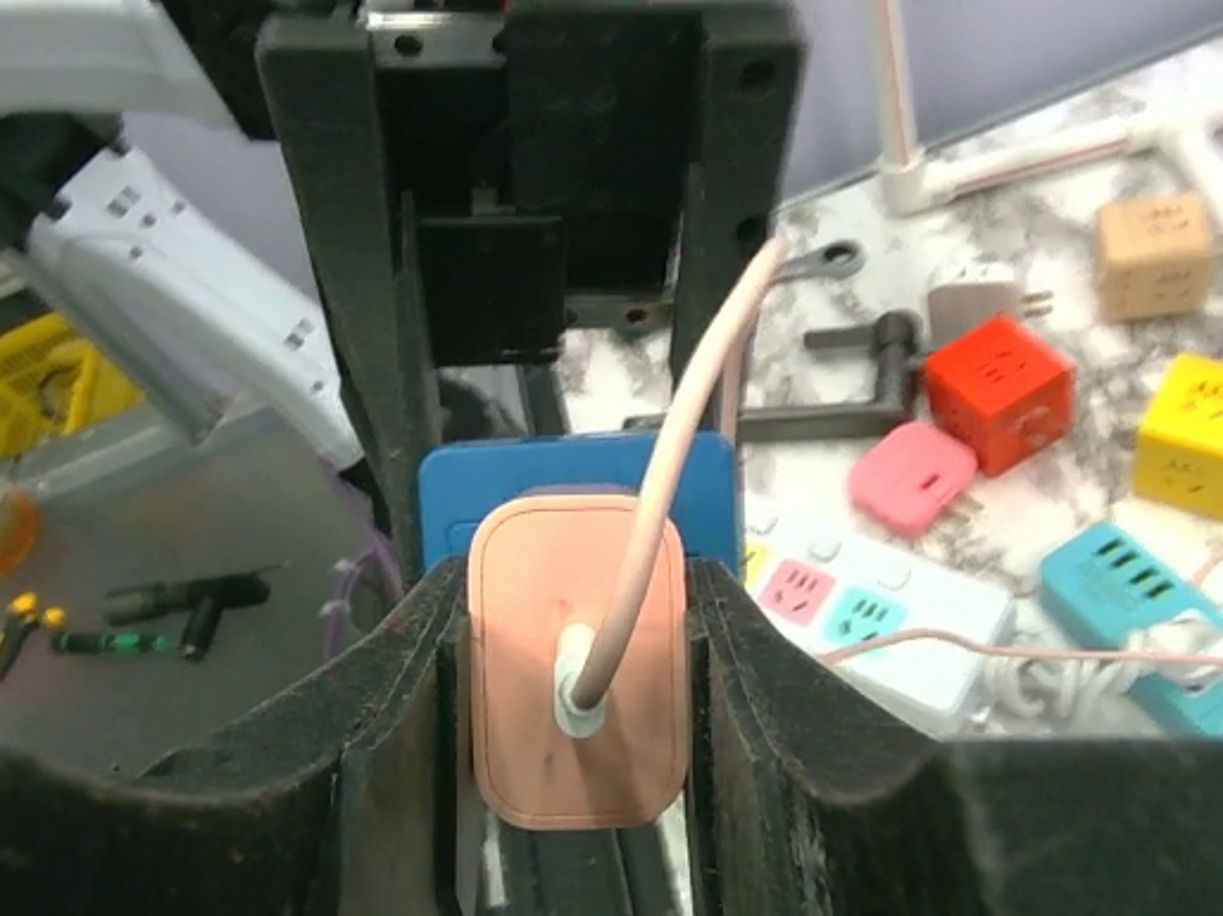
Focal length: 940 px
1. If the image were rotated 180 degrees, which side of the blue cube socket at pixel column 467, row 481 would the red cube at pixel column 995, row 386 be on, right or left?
left
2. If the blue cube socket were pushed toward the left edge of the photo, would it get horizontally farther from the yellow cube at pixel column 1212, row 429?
yes
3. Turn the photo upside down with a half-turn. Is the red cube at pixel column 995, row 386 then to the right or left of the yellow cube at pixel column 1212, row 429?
right
